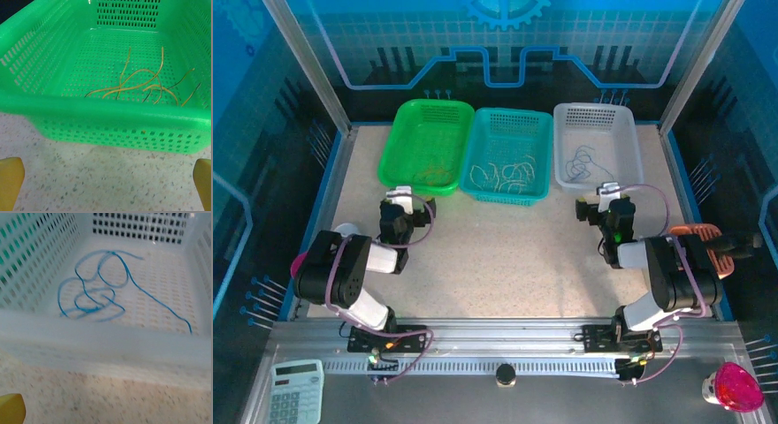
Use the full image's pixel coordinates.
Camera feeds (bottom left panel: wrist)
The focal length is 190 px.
### How far must the end effector travel sideways and vertically to aim directly at the white basket located at (105, 343)? Use a full sentence.
Before approaching the white basket located at (105, 343), the arm must first move 0.006 metres to the left and 0.034 metres up.

